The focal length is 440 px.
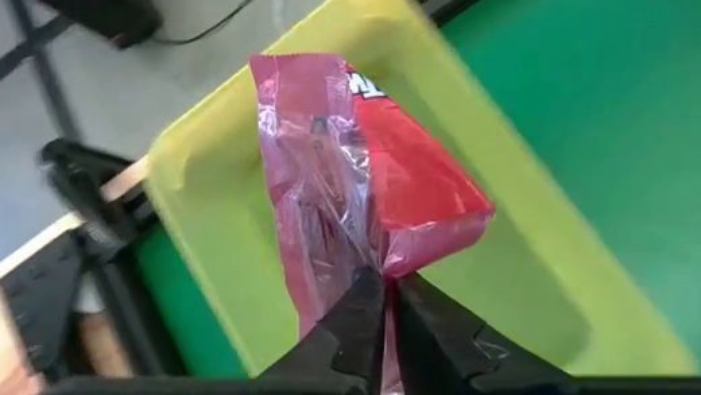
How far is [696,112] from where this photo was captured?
196 millimetres

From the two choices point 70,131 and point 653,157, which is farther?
point 70,131

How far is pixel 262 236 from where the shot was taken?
23.5cm

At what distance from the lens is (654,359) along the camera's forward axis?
18.8 centimetres

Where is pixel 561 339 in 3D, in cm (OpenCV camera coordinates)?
(9.6, 6.4, 19.6)

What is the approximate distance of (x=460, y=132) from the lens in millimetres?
209

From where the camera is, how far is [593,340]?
0.19m

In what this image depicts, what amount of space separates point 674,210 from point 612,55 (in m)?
0.08

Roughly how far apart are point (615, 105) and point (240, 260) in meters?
0.19

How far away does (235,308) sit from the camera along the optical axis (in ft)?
0.57

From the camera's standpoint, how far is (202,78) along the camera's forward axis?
1194mm

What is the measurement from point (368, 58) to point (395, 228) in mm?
133

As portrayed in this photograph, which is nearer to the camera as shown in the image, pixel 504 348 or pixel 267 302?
pixel 504 348

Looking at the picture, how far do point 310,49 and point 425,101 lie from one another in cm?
6.8

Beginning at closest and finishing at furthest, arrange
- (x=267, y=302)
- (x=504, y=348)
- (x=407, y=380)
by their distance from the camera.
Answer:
(x=504, y=348) → (x=407, y=380) → (x=267, y=302)

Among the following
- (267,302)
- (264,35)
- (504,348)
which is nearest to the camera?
(504,348)

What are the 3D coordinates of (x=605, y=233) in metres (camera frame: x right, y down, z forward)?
(0.117, 0.017, 0.199)

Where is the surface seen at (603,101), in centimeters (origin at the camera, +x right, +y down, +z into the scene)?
(11.9, -4.5, 20.5)

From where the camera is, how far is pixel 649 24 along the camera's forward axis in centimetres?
20.4

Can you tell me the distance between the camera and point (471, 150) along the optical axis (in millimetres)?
213

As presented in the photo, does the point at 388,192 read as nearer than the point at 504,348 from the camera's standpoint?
No

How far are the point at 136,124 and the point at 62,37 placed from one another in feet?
1.34

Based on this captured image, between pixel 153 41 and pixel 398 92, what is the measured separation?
4.081 ft
